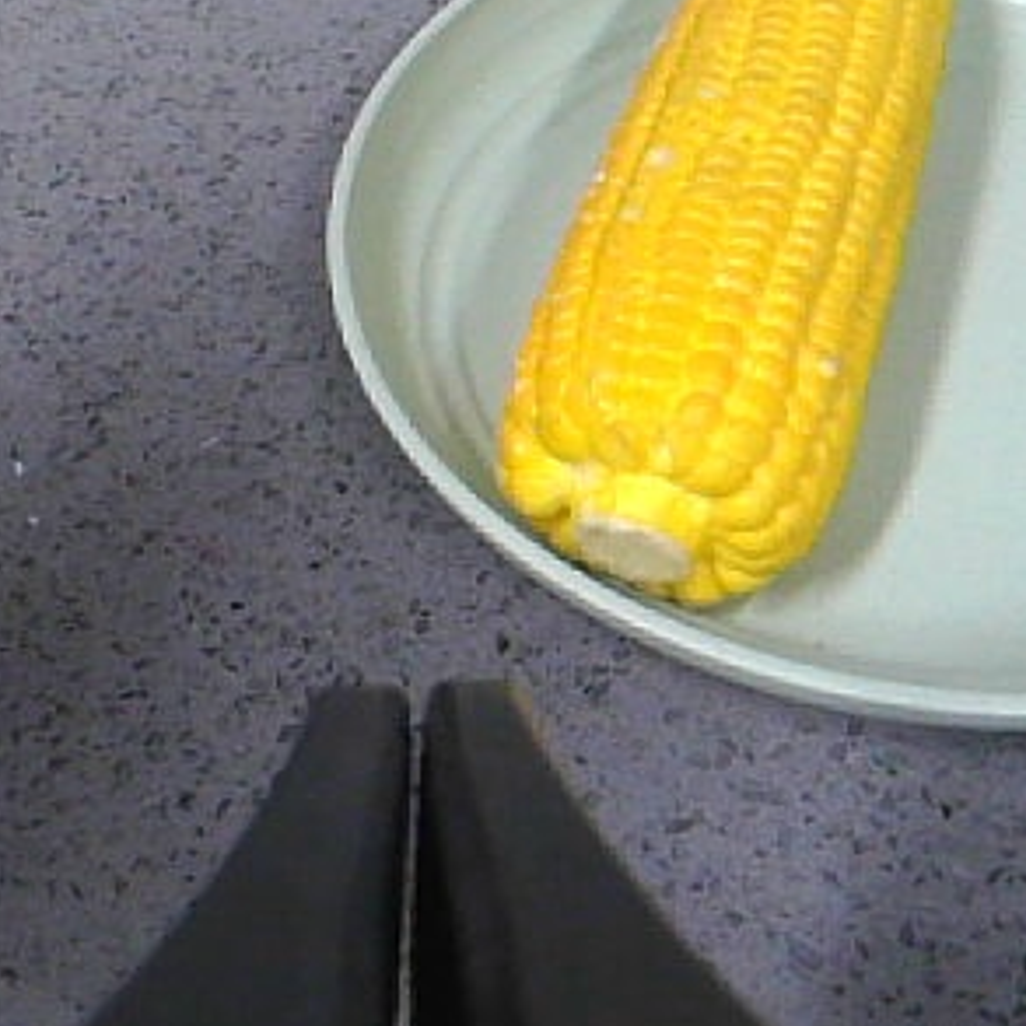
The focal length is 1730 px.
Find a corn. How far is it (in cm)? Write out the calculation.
Location: (712, 309)
Edge pixels: (610, 147), (906, 221)
Size in pixels = sqrt((906 - 610)^2 + (221 - 147)^2) = 305 px
Real size: about 4.8 cm
Distance from the camera = focal length * real size / size in pixels = 1730 * 4.8 / 305 = 27.2 cm
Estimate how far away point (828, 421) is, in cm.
25.0
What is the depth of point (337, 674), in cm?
25.9
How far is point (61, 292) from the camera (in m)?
0.317
